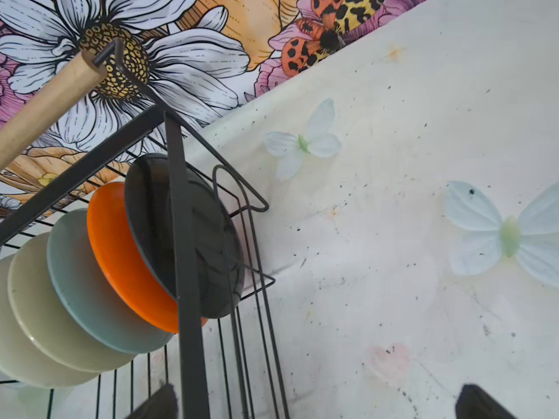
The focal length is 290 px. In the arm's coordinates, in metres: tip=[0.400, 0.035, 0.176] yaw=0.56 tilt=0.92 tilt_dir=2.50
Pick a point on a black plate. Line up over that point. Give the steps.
Black plate: at (148, 211)
Spot straight below the gripper: (402, 373)
Gap right in the picture ≈ -0.150 m
Gap up in the picture ≈ 0.109 m
Picture right, in the arm's axes = (cos(yaw), sin(yaw)) = (cos(0.56), sin(0.56)) = (0.847, 0.531)
Picture up, in the arm's axes = (-sin(yaw), cos(yaw)) = (-0.531, 0.847)
Move = gap right × picture right + gap up × picture up = -0.150 × (0.847, 0.531) + 0.109 × (-0.531, 0.847) = (-0.185, 0.013) m
Goal = tip + move = (0.400, 0.035) + (-0.185, 0.013) = (0.215, 0.048) m
Length of the move = √((-0.185)² + 0.013²) = 0.185 m
Already lined up (within 0.02 m)? 0.185 ≥ 0.02, so no
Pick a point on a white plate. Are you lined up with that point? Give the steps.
White plate: at (0, 338)
Spot straight below the gripper: (402, 373)
Gap right in the picture ≈ -0.300 m
Gap up in the picture ≈ 0.029 m
Picture right, in the arm's axes = (cos(yaw), sin(yaw)) = (cos(0.56), sin(0.56)) = (0.847, 0.531)
Picture up, in the arm's axes = (-sin(yaw), cos(yaw)) = (-0.531, 0.847)
Move = gap right × picture right + gap up × picture up = -0.300 × (0.847, 0.531) + 0.029 × (-0.531, 0.847) = (-0.269, -0.135) m
Goal = tip + move = (0.400, 0.035) + (-0.269, -0.135) = (0.131, -0.100) m
Length of the move = √((-0.269)² + (-0.135)²) = 0.301 m
Lined up (within 0.02 m)? 0.301 ≥ 0.02, so no
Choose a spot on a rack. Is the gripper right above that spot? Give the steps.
Rack: at (54, 197)
Spot straight below the gripper: (402, 373)
Gap right in the picture ≈ -0.264 m
Gap up in the picture ≈ 0.141 m
Picture right, in the arm's axes = (cos(yaw), sin(yaw)) = (cos(0.56), sin(0.56)) = (0.847, 0.531)
Picture up, in the arm's axes = (-sin(yaw), cos(yaw)) = (-0.531, 0.847)
Move = gap right × picture right + gap up × picture up = -0.264 × (0.847, 0.531) + 0.141 × (-0.531, 0.847) = (-0.298, -0.021) m
Goal = tip + move = (0.400, 0.035) + (-0.298, -0.021) = (0.102, 0.014) m
Length of the move = √((-0.298)² + (-0.021)²) = 0.299 m
Lined up (within 0.02 m)? 0.299 ≥ 0.02, so no
